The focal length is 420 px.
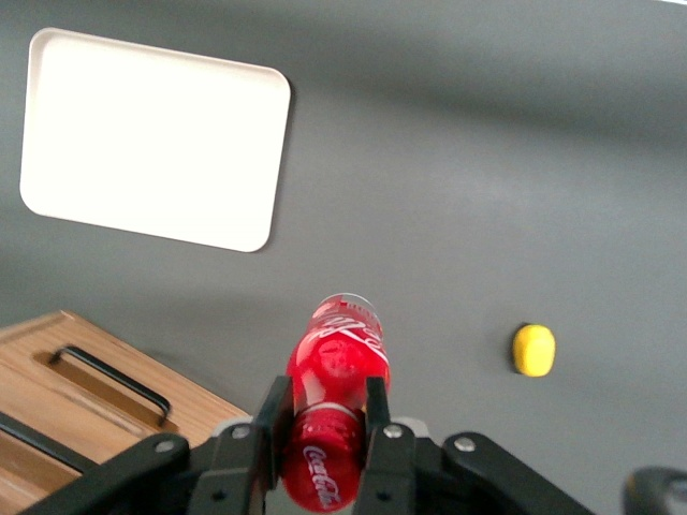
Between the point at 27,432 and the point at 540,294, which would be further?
the point at 540,294

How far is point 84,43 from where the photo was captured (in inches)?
23.18

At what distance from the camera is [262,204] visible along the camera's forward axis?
0.615 meters

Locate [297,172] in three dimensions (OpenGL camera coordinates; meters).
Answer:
(-0.075, 0.126, -0.609)

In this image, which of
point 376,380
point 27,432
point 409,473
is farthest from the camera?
point 27,432

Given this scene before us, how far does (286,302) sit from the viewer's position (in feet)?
2.085

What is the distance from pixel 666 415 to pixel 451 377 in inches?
13.72

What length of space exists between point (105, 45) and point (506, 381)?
2.560 feet

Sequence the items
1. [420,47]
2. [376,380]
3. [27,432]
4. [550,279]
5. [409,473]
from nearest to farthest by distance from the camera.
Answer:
[409,473]
[376,380]
[27,432]
[420,47]
[550,279]

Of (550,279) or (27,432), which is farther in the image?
(550,279)

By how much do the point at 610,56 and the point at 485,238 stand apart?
308 mm

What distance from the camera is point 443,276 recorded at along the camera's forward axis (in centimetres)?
62.6

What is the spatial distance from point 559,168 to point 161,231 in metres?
0.599

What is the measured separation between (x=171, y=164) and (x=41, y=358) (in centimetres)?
30.8

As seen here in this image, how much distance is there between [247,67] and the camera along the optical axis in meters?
0.588

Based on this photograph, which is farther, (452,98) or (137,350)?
(137,350)

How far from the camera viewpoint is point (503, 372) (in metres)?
0.645

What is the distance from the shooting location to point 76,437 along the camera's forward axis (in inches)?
17.27

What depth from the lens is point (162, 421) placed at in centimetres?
52.7

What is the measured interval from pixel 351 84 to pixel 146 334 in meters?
0.493

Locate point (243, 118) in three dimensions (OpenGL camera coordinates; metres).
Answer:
(-0.153, 0.202, -0.599)

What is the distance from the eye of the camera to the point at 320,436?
12.2 centimetres

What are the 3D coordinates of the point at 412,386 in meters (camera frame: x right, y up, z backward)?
(0.101, -0.204, -0.651)
